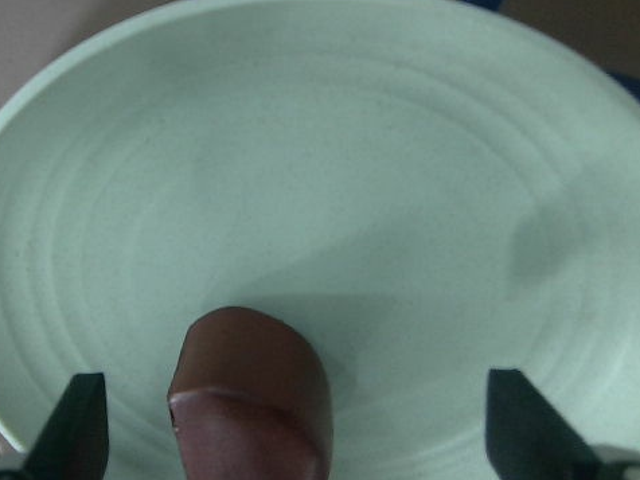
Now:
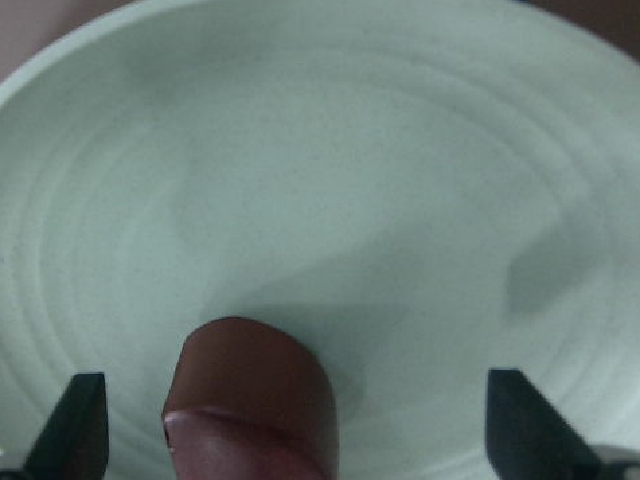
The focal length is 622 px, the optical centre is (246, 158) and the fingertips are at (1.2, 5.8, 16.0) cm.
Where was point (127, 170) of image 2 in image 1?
[134, 168]
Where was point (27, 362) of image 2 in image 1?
[39, 353]
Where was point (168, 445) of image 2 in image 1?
[173, 427]
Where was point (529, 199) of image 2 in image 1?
[505, 192]
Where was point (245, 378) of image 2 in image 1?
[245, 361]
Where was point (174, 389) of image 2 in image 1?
[178, 373]
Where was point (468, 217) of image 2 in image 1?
[450, 210]
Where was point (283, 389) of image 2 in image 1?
[280, 372]
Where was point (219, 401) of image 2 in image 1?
[221, 382]
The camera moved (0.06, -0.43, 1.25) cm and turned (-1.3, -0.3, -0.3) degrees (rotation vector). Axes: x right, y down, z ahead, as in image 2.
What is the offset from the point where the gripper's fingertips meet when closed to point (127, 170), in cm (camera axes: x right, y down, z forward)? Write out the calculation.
Same point in image 1: (134, 168)
Lens distortion: small
Without the rotation = (134, 168) rotated by (1.3, 0.3, 0.3) degrees = (137, 153)
Disparity in y = 153 - 170 = -17 px
Pixels from centre = 153 - 158 = -5 px
Depth = (focal length * move down - pixels from centre * move ahead) / disparity = (622 * (-0.43) - (-5) * 1.25) / (-17) = (-267.46 - (-6.25)) / (-17) = -261.21 / (-17) = 15.4 cm
Right of the camera = (x - centre x) * depth / focal length = (127 - 246) * 15.4 / 622 = -2.9 cm
Down from the camera = (y - centre y) * depth / focal length = (170 - 158) * 15.4 / 622 = 0.3 cm
From the fingertips = (right, down, depth) - fingertips = (-2.9, 0.3, 15.4) - (1.2, 5.8, 16.0) = (-4.1, -5.5, -0.6) cm
Would the fingertips close on that exact spot? no
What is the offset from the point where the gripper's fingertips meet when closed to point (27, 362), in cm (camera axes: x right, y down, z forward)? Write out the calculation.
Same point in image 1: (39, 353)
Lens distortion: small
Without the rotation = (39, 353) rotated by (1.3, 0.3, 0.3) degrees = (43, 336)
Disparity in y = 336 - 362 = -26 px
Pixels from centre = 336 - 158 = 178 px
Depth = (focal length * move down - pixels from centre * move ahead) / disparity = (622 * (-0.43) - 178 * 1.25) / (-26) = (-267.46 - 222.5) / (-26) = -489.96 / (-26) = 18.8 cm
Right of the camera = (x - centre x) * depth / focal length = (27 - 246) * 18.8 / 622 = -6.6 cm
Down from the camera = (y - centre y) * depth / focal length = (362 - 158) * 18.8 / 622 = 6.2 cm
From the fingertips = (right, down, depth) - fingertips = (-6.6, 6.2, 18.8) - (1.2, 5.8, 16.0) = (-7.8, 0.4, 2.8) cm
Would the fingertips close on that exact spot? no
